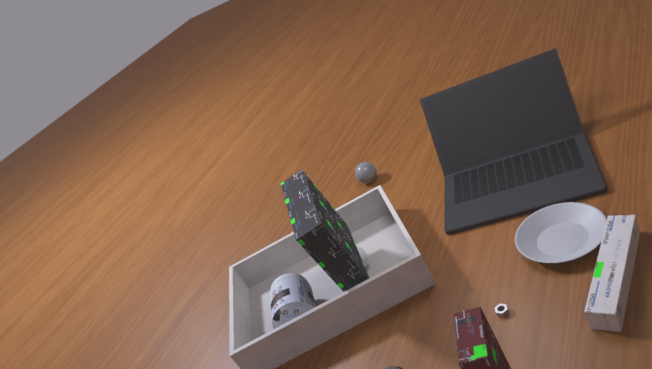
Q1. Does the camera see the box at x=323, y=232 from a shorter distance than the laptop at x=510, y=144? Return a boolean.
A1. true

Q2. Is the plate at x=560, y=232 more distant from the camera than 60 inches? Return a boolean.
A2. false

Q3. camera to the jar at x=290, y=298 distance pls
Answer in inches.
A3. ~41.8 inches

